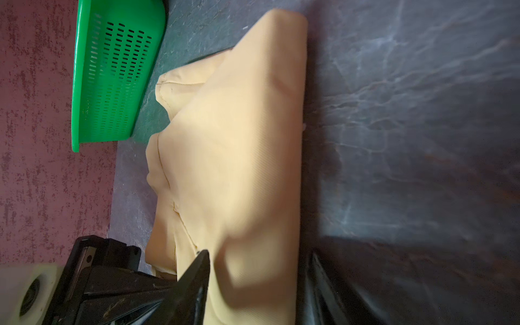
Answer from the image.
What is the forward (approach-axis) distance from the jaw tips to the bright green perforated basket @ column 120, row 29 (cm)? Answer: 24.0
left or right of the jaws: the bright green perforated basket Answer: left
